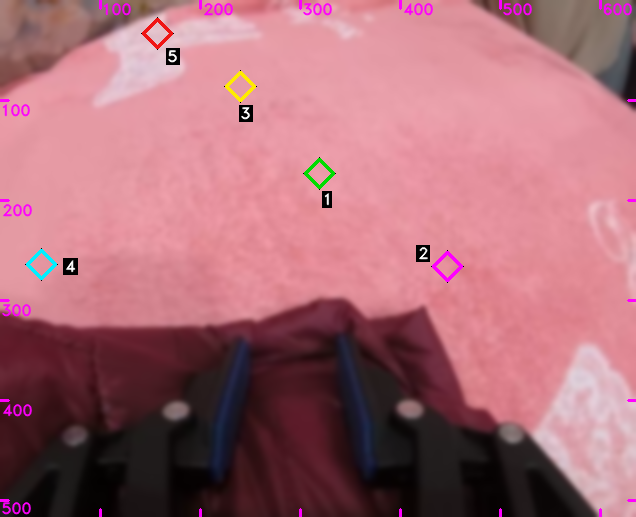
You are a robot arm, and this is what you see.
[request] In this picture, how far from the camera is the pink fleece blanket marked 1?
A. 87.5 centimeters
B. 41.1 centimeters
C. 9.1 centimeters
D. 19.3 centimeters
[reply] D. 19.3 centimeters
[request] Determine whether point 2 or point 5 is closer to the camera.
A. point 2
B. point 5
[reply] A. point 2
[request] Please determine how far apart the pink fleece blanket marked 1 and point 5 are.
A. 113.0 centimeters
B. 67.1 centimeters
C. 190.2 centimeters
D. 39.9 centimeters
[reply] D. 39.9 centimeters
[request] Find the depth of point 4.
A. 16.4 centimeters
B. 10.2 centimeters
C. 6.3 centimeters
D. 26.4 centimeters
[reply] A. 16.4 centimeters
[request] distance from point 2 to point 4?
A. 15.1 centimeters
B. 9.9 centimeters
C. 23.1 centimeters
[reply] C. 23.1 centimeters
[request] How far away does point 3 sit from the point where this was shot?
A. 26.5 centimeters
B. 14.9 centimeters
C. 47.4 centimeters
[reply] A. 26.5 centimeters
